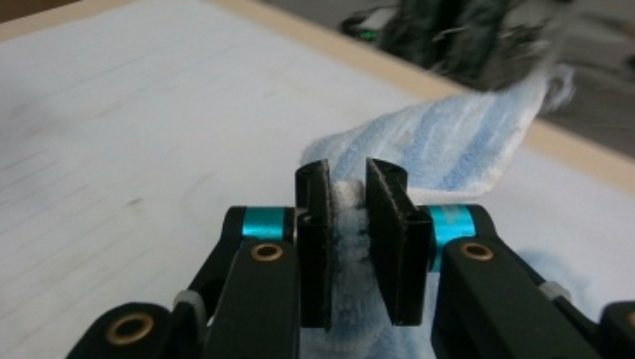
What's the range from the camera to point (449, 68)? Roughly is fine.
Around 1612 millimetres
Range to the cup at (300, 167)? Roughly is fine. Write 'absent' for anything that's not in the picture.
absent
How far does point (37, 316) lie from the point of view of this shot? Roughly is fine.
Around 197 millimetres
